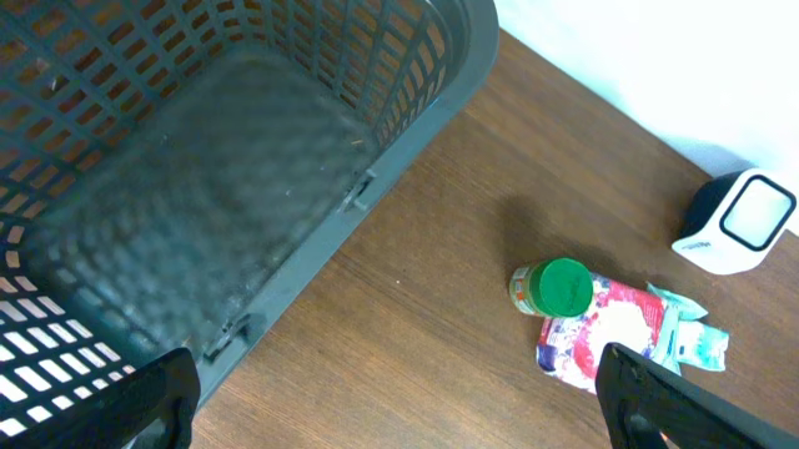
<question>Which side edge of the image, left or right, would the grey basket @ (217,124) reach if pushed sideways along the longest route out?</question>
<answer>Right.</answer>
<question>When the white barcode scanner is dragged toward the photo's centre, which side of it trails, right or left?</question>
<answer>Right.</answer>
